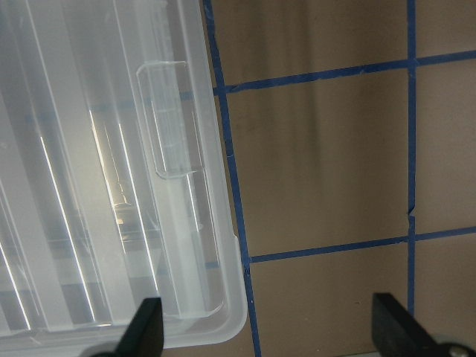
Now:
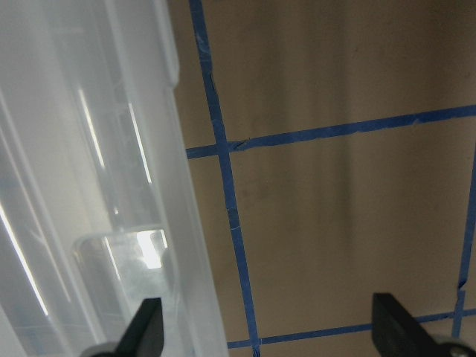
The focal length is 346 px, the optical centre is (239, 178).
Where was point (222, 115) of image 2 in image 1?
[221, 65]
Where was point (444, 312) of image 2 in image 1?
[399, 236]
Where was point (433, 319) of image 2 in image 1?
[391, 242]
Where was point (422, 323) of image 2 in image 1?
[382, 247]
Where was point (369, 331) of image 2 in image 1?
[339, 252]
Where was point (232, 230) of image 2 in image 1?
[228, 157]
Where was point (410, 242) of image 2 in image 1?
[365, 170]
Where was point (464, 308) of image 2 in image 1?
[415, 232]
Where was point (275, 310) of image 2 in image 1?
[262, 230]
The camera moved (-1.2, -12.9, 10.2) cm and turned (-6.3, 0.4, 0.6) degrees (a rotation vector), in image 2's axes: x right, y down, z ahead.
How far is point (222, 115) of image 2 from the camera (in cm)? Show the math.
Match in image 1: (221, 65)
Lens distortion: small
Corrected for the turn = (221, 65) rotated by (6.3, -0.4, -0.6) degrees = (216, 21)
Parallax in y = 21 - 115 = -94 px
Pixels from centre = 21 - 178 = -157 px
Depth = (focal length * move down - pixels from centre * move ahead) / parallax = (346 * (-12.9) - (-157) * 10.2) / (-94) = (-4463.4 - (-1601.4)) / (-94) = -2862 / (-94) = 30.4 cm
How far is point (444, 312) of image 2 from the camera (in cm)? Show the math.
Match in image 1: (399, 236)
Lens distortion: small
Corrected for the turn = (399, 236) rotated by (6.3, -0.4, -0.6) degrees = (395, 196)
Parallax in y = 196 - 312 = -116 px
Pixels from centre = 196 - 178 = 18 px
Depth = (focal length * move down - pixels from centre * move ahead) / parallax = (346 * (-12.9) - 18 * 10.2) / (-116) = (-4463.4 - 183.6) / (-116) = -4647 / (-116) = 40.1 cm
